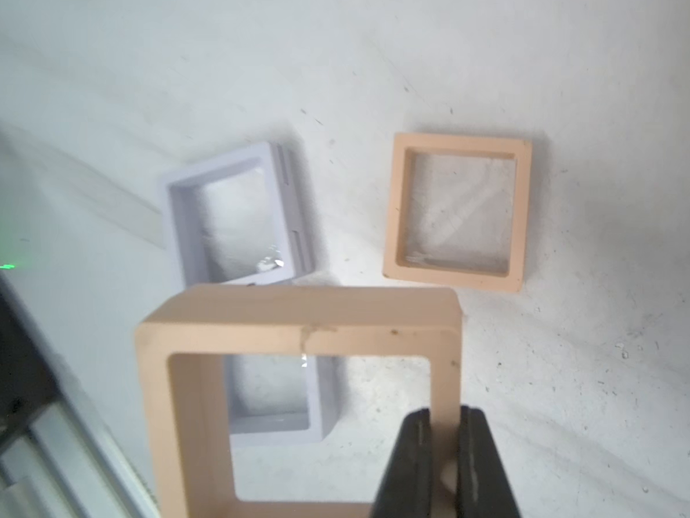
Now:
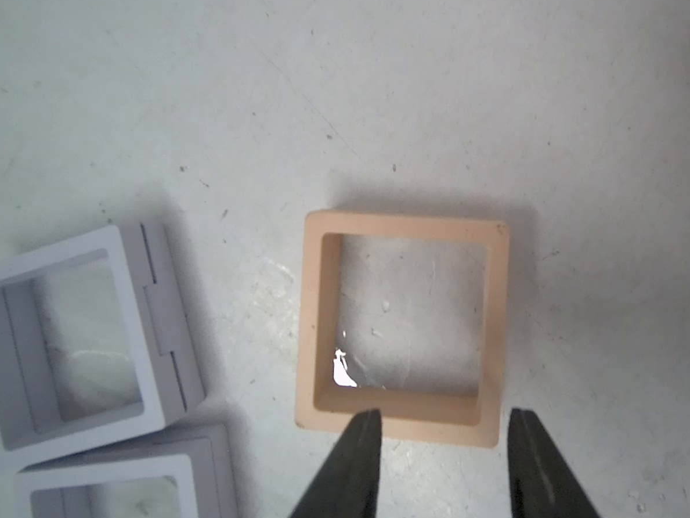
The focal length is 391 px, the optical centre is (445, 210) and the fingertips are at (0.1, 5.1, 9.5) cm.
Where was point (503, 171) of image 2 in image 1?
[528, 113]
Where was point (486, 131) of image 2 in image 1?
[516, 85]
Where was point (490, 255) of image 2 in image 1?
[518, 164]
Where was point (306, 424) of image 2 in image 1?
[390, 275]
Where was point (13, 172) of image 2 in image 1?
[187, 113]
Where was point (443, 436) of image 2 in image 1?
[483, 289]
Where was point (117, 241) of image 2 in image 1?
[267, 151]
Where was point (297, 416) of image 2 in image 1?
[384, 270]
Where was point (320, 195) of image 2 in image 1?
[399, 129]
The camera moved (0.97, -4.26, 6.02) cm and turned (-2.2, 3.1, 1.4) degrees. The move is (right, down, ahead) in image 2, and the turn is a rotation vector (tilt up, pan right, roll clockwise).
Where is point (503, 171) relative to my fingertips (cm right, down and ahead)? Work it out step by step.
Same point in image 1: (528, 113)
Lens distortion: small, but non-square pixels can throw off triangulation
Depth by eye ≈ 14.3 cm
Right of the camera = (x − centre x) × depth ÷ focal length = (503 − 445) × 14.3 ÷ 391 = 2.1 cm
Down from the camera = (y − centre y) × depth ÷ focal length = (171 − 210) × 14.3 ÷ 391 = -1.4 cm
From the fingertips = (right, down, depth) − fingertips = (2.1, -1.4, 14.3) − (0.1, 5.1, 9.5) = (2.0, -6.5, 4.8) cm
Between the fingers? no
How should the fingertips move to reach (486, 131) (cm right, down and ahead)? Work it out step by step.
Same point in image 1: (516, 85)
Lens distortion: small, but non-square pixels can throw off triangulation
Depth by eye ≈ 14.3 cm
Right of the camera ≈ 1.5 cm
Down from the camera ≈ -2.7 cm
From the fingertips = (right, down, depth) − fingertips = (1.5, -2.7, 14.3) − (0.1, 5.1, 9.5) = (1.4, -7.8, 4.8) cm
Between the fingers? no
